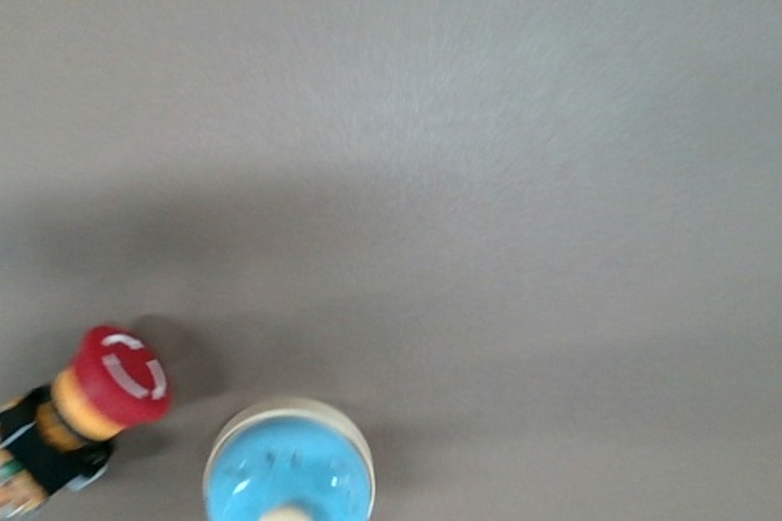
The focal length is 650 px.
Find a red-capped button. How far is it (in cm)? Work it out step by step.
Pixel: (117, 369)
Endpoints: (83, 338), (160, 416)
Size in the image = √((160 − 83)² + (416 − 338)²) = 110 px
Physical size ≈ 3.7 cm
Distance = focal length × physical size ÷ size in the image = 650 × 3.7 ÷ 110 = 21.9 cm
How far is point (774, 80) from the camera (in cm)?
20.8
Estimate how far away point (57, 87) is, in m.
0.217
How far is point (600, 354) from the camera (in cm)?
23.4
